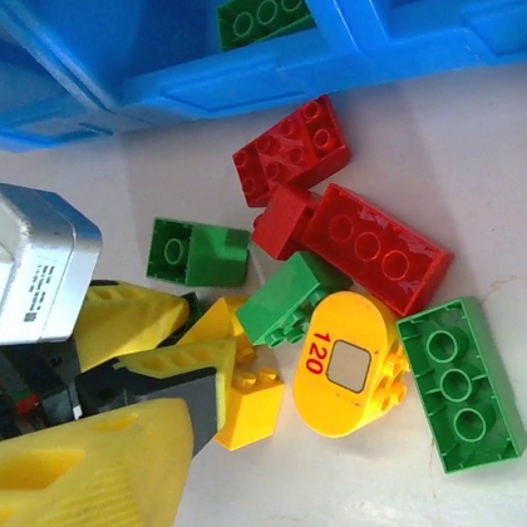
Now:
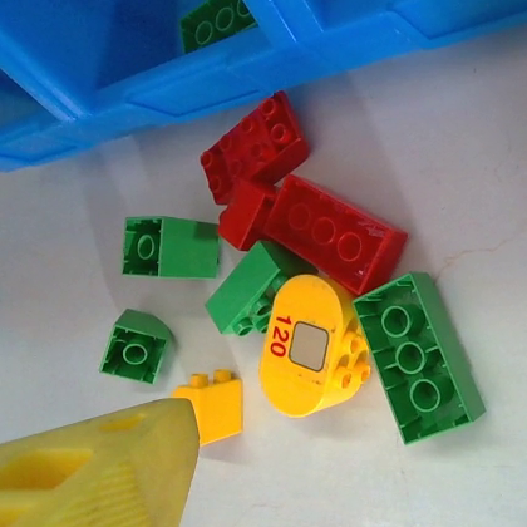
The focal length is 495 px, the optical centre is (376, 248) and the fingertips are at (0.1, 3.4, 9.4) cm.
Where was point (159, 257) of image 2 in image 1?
[187, 264]
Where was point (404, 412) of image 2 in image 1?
[446, 439]
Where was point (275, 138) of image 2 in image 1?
[318, 144]
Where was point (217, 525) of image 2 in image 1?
out of view
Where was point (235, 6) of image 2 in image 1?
[279, 0]
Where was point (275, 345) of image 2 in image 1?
[311, 362]
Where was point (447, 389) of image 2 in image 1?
[491, 418]
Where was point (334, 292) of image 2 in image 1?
[379, 313]
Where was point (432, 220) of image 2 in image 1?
[480, 241]
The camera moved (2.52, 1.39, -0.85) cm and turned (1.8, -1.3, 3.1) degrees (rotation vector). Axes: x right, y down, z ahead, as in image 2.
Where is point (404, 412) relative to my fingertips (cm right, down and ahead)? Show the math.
Same point in image 1: (446, 439)
Lens distortion: small
Without the rotation = (446, 439) rotated by (-1.8, 1.3, -3.1) degrees = (469, 453)
Parallax in x = 469 - 404 = 65 px
Pixels from centre = 469 - 376 = 93 px
Depth = (focal length * move right - pixels from centre * move ahead) / parallax = (495 * 2.52 - 93 * (-0.85)) / 65 = (1247.4 - (-79.05)) / 65 = 1326.45 / 65 = 20.4 cm
Right of the camera = (x - centre x) * depth / focal length = (404 - 376) * 20.4 / 495 = 1.2 cm
Down from the camera = (y - centre y) * depth / focal length = (412 - 248) * 20.4 / 495 = 6.8 cm
From the fingertips = (right, down, depth) - fingertips = (1.2, 6.8, 20.4) - (0.1, 3.4, 9.4) = (1.1, 3.4, 11.0) cm
If I closed now, would that point be between the fingertips? no
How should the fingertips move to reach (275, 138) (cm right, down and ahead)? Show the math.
Same point in image 1: (318, 144)
Lens distortion: small
Without the rotation = (318, 144) rotated by (-1.8, 1.3, -3.1) degrees = (325, 163)
Parallax in x = 325 - 275 = 50 px
Pixels from centre = 325 - 376 = -51 px
Depth = (focal length * move right - pixels from centre * move ahead) / parallax = (495 * 2.52 - (-51) * (-0.85)) / 50 = (1247.4 - 43.35) / 50 = 1204.05 / 50 = 24.1 cm
Right of the camera = (x - centre x) * depth / focal length = (275 - 376) * 24.1 / 495 = -4.9 cm
Down from the camera = (y - centre y) * depth / focal length = (138 - 248) * 24.1 / 495 = -5.4 cm
From the fingertips = (right, down, depth) - fingertips = (-4.9, -5.4, 24.1) - (0.1, 3.4, 9.4) = (-5.0, -8.8, 14.7) cm
If I closed now, would that point be between the fingertips? no
